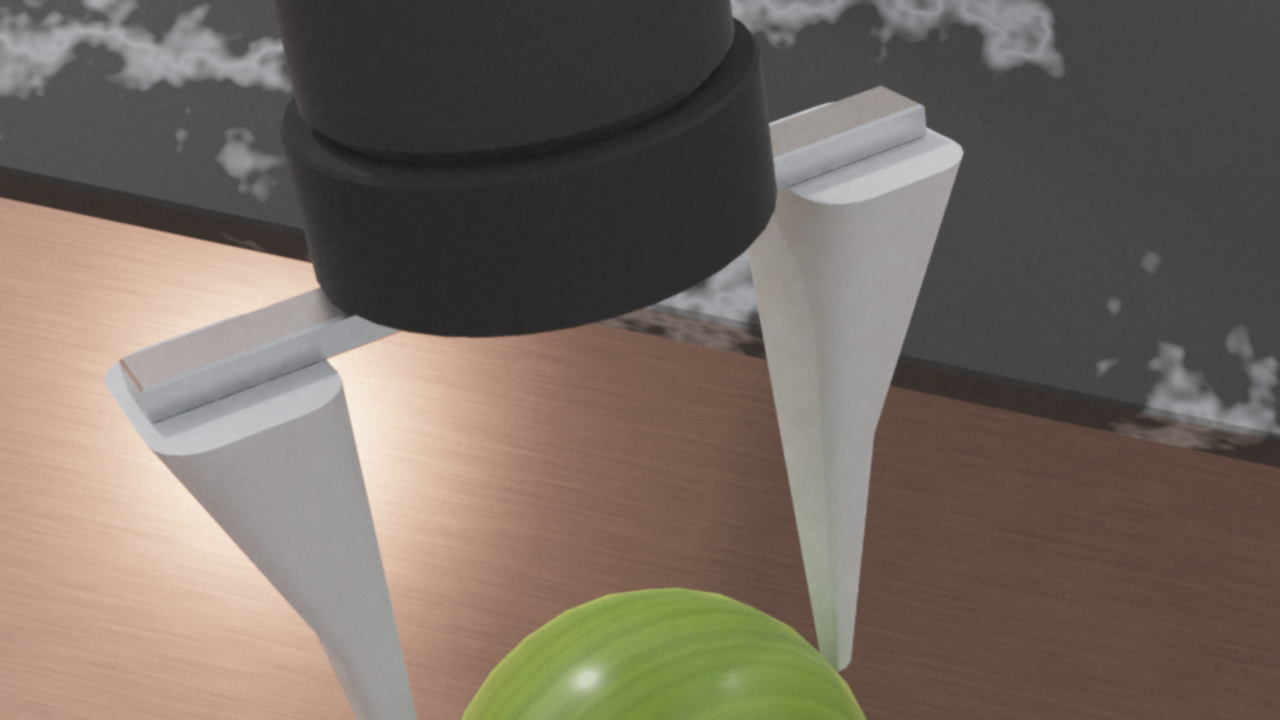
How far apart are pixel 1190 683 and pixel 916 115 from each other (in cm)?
102.8

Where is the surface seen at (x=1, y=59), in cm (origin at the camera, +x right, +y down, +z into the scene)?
(-24.0, -11.3, 77.1)

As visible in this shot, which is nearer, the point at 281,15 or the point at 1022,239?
the point at 281,15

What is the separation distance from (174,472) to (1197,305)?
515 millimetres

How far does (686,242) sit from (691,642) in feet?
0.29

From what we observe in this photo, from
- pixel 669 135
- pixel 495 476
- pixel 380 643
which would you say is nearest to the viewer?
pixel 669 135

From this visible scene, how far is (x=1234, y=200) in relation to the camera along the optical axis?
2.446 feet

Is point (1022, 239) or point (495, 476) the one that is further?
point (495, 476)

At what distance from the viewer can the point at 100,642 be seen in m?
1.31

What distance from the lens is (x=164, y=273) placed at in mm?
1398

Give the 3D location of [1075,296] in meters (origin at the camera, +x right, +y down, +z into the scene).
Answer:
(0.155, -0.023, 0.733)

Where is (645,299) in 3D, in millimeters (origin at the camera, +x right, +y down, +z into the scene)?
(1, -9, 288)

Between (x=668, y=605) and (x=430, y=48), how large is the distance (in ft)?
0.42

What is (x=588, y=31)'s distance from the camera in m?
0.27

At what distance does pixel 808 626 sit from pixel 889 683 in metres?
0.06

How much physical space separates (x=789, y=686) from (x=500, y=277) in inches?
4.15

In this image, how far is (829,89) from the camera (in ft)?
2.50

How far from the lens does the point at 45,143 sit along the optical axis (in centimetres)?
75.8

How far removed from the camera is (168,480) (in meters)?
1.34

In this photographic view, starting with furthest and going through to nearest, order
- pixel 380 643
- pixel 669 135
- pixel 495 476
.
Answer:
pixel 495 476 → pixel 380 643 → pixel 669 135

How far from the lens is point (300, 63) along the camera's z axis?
0.941 ft

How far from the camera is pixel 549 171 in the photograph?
0.28 m

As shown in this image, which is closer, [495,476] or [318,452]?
[318,452]
